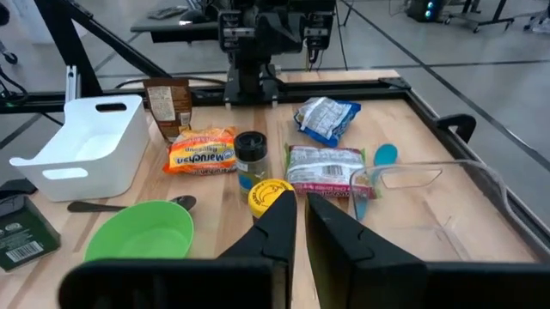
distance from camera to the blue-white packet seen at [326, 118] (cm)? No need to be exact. roughly 52 cm
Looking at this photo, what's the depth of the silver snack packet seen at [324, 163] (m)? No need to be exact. roughly 0.43 m
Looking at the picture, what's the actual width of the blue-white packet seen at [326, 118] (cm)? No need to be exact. roughly 10 cm
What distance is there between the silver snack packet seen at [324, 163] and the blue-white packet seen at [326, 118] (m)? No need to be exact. roughly 0.13 m
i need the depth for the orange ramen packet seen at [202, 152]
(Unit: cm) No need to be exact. roughly 47 cm
